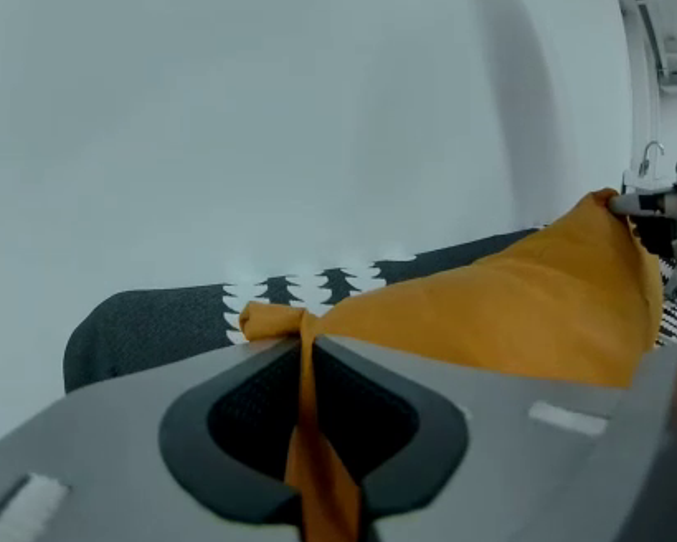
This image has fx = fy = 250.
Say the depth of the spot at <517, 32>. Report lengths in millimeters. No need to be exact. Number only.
305

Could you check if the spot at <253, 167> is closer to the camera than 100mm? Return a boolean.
false

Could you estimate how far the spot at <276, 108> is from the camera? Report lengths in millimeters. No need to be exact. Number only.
223

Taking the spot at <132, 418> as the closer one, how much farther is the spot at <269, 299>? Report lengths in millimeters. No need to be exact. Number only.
200

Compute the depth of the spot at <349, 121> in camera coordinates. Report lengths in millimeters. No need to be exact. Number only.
258

